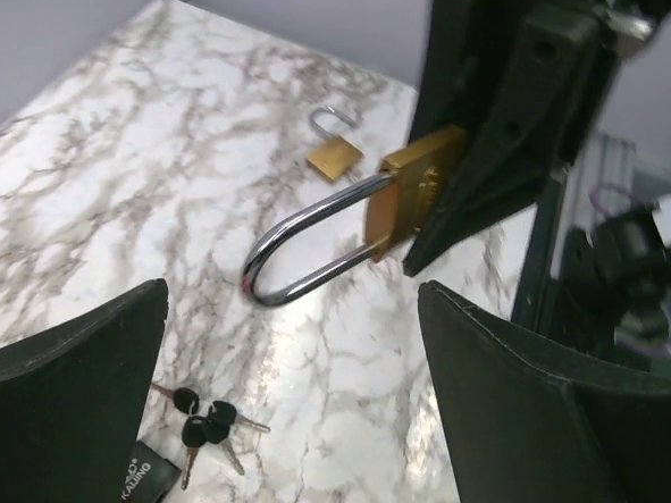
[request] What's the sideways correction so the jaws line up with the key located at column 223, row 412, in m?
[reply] 0.079 meters to the left.
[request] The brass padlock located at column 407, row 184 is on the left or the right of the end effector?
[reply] Pretty sure it's right.
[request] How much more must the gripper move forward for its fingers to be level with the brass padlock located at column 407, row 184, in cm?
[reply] 5.0 centimeters.
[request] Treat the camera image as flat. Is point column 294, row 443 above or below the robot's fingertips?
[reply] Point column 294, row 443 appears below the robot's fingertips in the camera image.
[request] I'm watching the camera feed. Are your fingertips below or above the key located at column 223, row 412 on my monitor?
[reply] The fingertips appear above the key located at column 223, row 412 in the image.
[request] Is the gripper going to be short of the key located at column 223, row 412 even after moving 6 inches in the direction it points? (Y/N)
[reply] N
